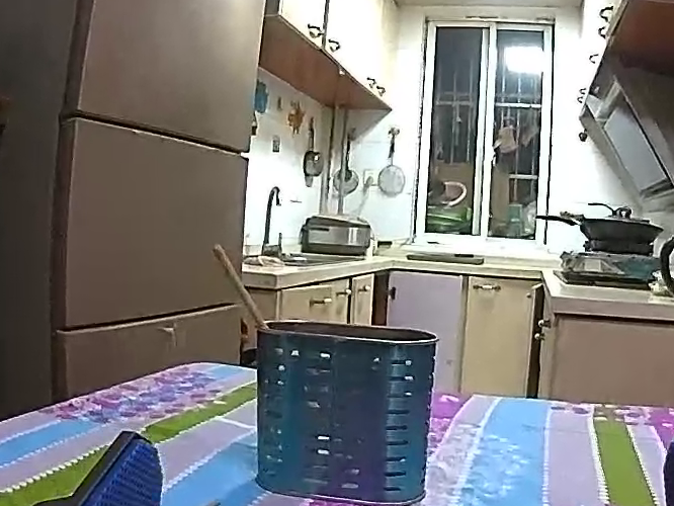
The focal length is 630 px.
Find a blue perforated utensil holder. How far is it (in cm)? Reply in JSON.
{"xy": [346, 395], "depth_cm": 48.1}
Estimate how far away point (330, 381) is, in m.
0.482
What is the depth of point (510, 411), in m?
0.780
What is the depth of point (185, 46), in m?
1.119
